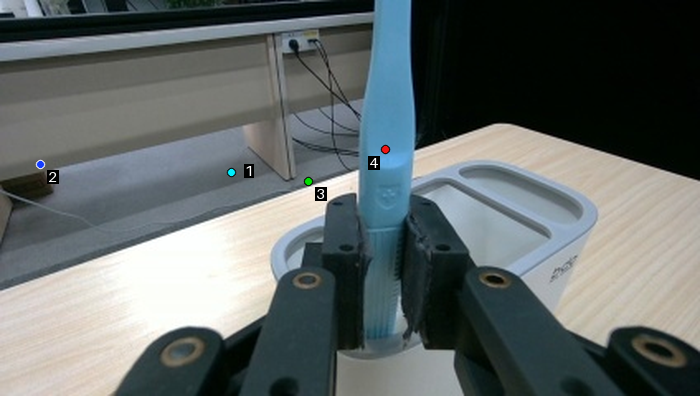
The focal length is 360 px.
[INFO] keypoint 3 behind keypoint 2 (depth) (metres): 0.57
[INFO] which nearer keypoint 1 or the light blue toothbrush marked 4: light blue toothbrush marked 4
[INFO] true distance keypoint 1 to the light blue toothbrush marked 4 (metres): 1.92
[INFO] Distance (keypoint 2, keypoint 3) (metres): 1.02
